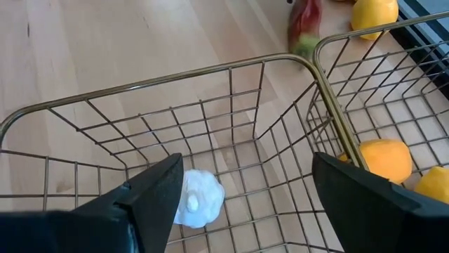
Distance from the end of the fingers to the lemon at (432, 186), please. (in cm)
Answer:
23.0 cm
